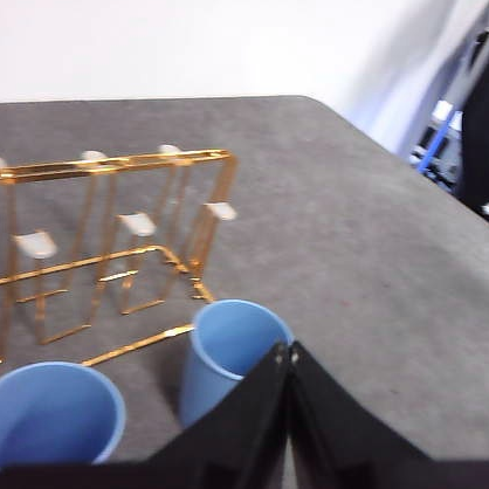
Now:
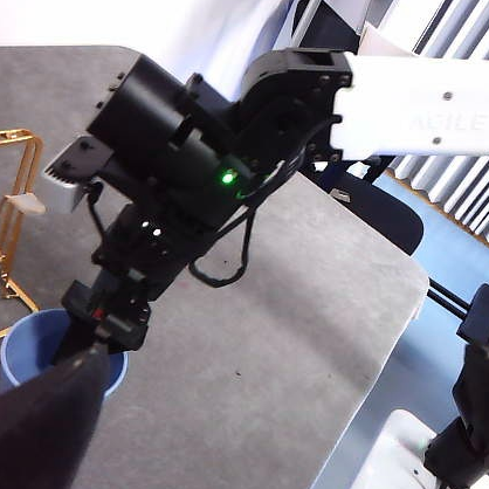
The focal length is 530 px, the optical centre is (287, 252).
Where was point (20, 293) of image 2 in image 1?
[206, 294]
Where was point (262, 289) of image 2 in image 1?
[423, 315]
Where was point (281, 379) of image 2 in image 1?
[439, 404]
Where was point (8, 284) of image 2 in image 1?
[198, 287]
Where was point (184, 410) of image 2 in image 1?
hidden
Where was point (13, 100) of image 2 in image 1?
[211, 140]
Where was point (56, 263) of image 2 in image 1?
[236, 274]
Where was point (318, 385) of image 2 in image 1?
[480, 417]
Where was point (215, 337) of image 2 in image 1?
[373, 354]
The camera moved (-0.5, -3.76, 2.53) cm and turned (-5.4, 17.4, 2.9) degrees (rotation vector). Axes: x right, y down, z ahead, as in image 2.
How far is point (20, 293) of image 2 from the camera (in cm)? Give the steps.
Match in image 1: (206, 294)
Lens distortion: small
With the camera's turn undone = (206, 294) rotated by (5.4, -17.4, -2.9) degrees = (29, 254)
Shift in y = 254 - 293 = -39 px
Pixels from centre = 254 - 252 = 2 px
Depth = (focal length * move down - pixels from centre * move ahead) / shift = (530 * (-3.76) - 2 * 2.53) / (-39) = (-1992.8 - 5.06) / (-39) = -1997.86 / (-39) = 51.2 cm
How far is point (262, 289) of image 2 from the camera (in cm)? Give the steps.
Match in image 1: (423, 315)
Lens distortion: small
With the camera's turn undone = (423, 315) rotated by (5.4, -17.4, -2.9) degrees = (260, 261)
Shift in y = 261 - 289 = -28 px
Pixels from centre = 261 - 252 = 9 px
Depth = (focal length * move down - pixels from centre * move ahead) / shift = (530 * (-3.76) - 9 * 2.53) / (-28) = (-1992.8 - 22.77) / (-28) = -2015.57 / (-28) = 72.0 cm
